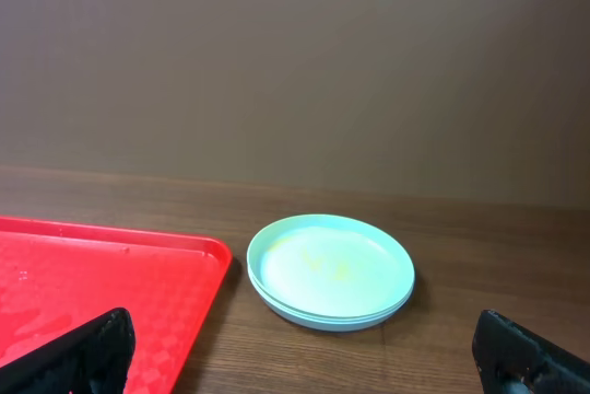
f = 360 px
fingertip-to-tray at [67, 273] distance: 398 millimeters
